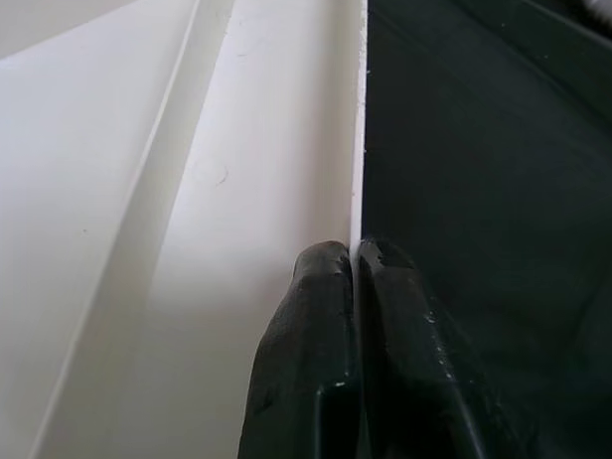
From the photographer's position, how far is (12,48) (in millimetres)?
206

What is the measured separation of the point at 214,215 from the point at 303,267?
0.08 metres

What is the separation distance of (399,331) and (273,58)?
0.18 meters

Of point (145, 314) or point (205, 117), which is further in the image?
point (205, 117)

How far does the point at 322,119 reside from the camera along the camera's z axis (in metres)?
0.18

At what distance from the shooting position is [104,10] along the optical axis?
0.709 ft

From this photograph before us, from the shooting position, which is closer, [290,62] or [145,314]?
[145,314]

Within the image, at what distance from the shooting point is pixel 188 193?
159 millimetres

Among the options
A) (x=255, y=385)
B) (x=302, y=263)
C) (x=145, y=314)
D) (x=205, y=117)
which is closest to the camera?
(x=255, y=385)

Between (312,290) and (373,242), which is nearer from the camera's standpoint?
(312,290)

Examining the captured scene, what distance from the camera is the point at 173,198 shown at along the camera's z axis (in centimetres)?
15.7

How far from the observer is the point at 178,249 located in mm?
144

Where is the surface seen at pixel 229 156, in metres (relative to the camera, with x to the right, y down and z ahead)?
(-0.032, -0.030, 0.170)

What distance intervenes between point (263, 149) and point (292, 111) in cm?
2.4

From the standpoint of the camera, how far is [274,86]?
0.628 ft

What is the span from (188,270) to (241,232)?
0.02 meters

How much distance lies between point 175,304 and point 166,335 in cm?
1.2

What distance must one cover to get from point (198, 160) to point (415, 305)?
12.7 centimetres

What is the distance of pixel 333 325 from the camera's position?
2.41 inches

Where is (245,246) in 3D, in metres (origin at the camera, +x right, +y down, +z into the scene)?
(-0.021, 0.006, 0.146)

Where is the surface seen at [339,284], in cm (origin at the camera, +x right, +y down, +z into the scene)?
(0.6, 1.0, 7.0)

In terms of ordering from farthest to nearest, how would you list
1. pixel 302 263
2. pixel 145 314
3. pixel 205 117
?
pixel 205 117, pixel 145 314, pixel 302 263

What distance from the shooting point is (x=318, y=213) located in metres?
0.15
